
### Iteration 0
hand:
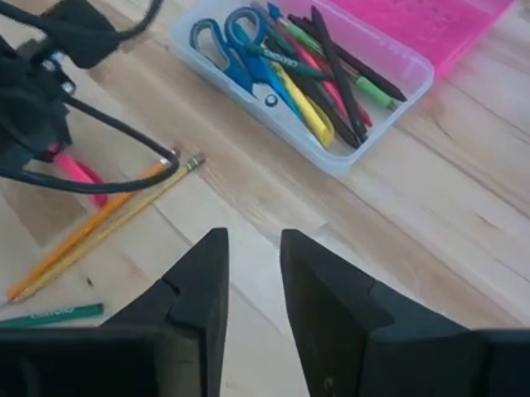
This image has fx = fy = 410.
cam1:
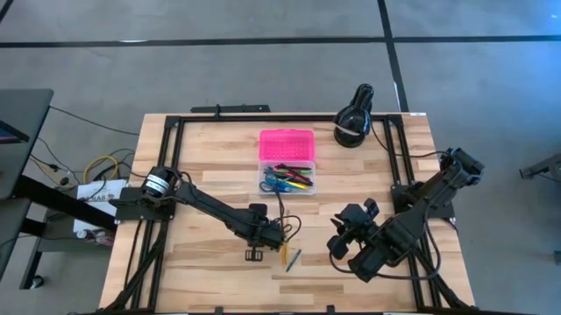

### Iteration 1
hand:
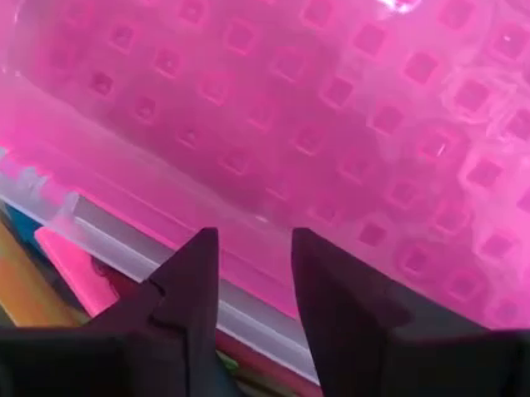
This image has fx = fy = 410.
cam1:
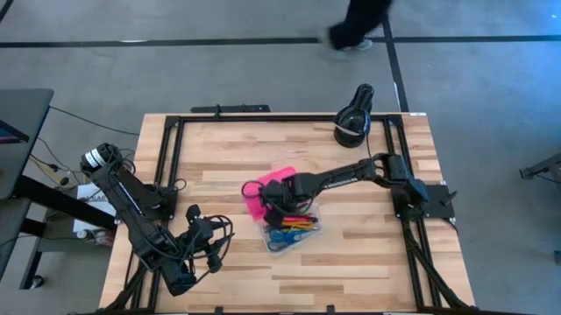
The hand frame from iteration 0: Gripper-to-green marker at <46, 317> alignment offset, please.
The offset is 13.7 cm to the left and 15.0 cm down.
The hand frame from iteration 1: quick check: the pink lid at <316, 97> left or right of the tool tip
Right!
